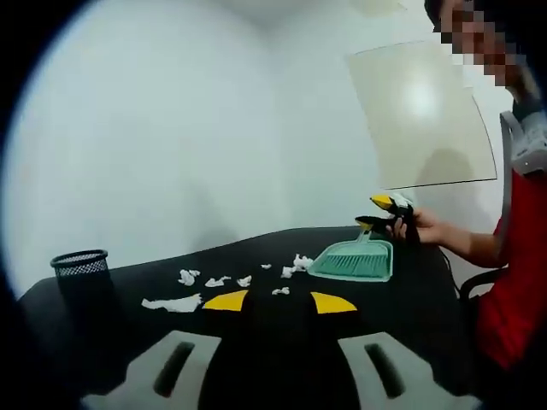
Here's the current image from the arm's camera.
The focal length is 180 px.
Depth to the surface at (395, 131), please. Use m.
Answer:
0.605 m
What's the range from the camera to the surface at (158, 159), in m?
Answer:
0.503 m
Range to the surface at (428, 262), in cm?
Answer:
21.9 cm
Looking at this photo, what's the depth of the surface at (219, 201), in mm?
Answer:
698 mm
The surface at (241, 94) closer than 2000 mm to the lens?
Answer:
yep
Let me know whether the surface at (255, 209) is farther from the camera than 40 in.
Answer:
nope
